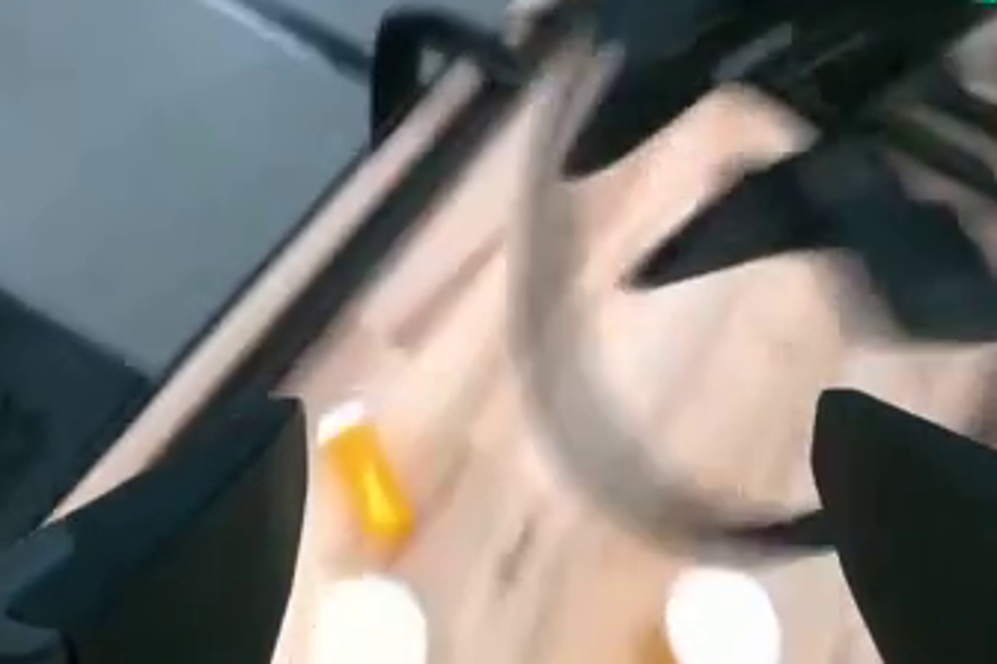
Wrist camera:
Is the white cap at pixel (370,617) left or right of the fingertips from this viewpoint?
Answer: left
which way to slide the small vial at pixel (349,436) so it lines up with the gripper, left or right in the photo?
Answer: right
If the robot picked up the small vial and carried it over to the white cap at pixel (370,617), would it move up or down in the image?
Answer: down
